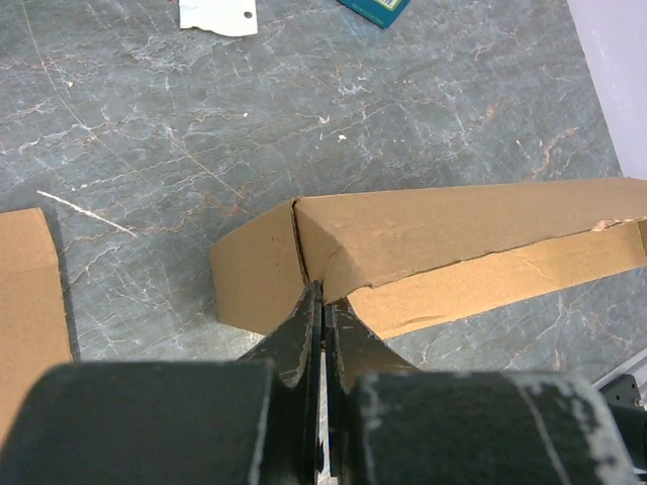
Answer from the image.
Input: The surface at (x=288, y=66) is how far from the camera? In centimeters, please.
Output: approx. 38.0 centimeters
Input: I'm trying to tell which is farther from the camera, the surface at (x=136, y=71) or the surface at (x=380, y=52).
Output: the surface at (x=380, y=52)
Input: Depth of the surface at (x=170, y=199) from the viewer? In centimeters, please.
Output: approx. 31.1 centimeters
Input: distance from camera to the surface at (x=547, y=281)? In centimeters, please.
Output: approx. 22.4 centimeters
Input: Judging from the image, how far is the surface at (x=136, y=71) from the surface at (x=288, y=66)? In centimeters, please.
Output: approx. 13.6 centimeters
